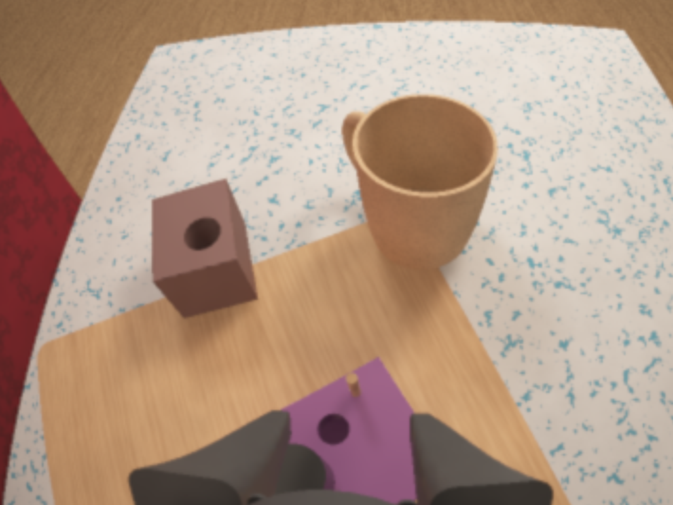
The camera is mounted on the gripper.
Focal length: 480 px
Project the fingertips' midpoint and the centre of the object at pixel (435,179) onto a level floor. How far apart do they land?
15.9 centimetres

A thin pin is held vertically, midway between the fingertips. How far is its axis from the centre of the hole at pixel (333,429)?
2.0 centimetres

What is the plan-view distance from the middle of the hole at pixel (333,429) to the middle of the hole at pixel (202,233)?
13.3 centimetres

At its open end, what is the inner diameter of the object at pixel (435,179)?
7.7 centimetres

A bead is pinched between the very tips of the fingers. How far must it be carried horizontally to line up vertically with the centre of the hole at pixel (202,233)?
15.3 centimetres

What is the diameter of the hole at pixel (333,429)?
1.8 centimetres

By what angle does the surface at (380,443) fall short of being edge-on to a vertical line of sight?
90 degrees

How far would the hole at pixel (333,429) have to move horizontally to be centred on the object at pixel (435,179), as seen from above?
15.2 centimetres

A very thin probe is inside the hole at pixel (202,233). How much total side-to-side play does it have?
2.4 centimetres

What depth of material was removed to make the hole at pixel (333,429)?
1.6 centimetres

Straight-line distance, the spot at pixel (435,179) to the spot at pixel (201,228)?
16.5 centimetres

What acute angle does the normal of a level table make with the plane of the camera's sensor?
57 degrees

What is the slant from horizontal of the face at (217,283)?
90 degrees

